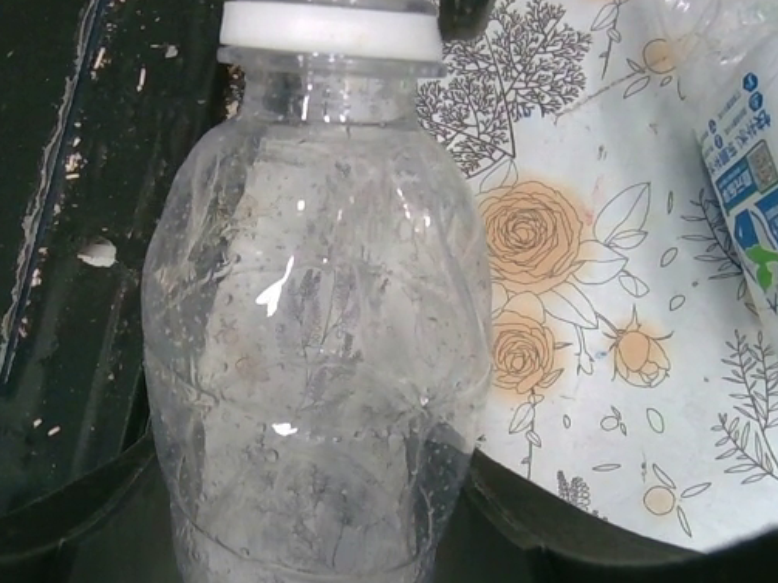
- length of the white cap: 0.028 m.
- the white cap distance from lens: 0.075 m.
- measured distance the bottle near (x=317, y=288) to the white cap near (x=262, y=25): 0.033 m.
